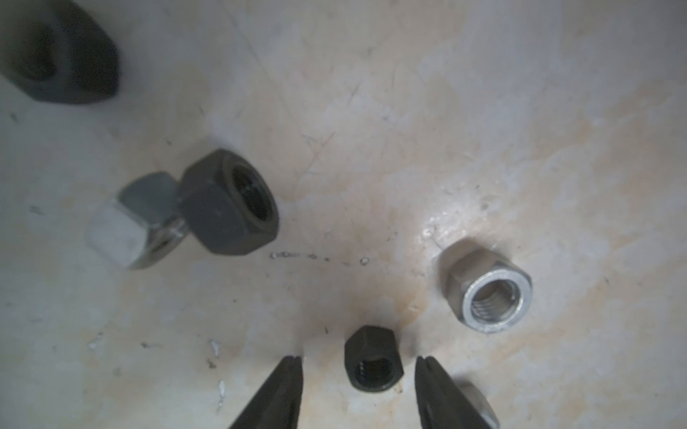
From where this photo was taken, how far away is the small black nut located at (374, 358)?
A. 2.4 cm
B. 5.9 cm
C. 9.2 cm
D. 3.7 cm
C.
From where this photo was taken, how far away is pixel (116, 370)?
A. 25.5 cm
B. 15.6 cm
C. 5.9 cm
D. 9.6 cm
D.
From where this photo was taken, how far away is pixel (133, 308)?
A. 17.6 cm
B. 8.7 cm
B.
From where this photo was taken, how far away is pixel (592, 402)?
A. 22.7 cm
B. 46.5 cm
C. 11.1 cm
C.
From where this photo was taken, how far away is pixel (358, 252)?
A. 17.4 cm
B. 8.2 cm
B.
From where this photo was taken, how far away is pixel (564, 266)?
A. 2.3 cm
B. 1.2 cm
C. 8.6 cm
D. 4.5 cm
C.
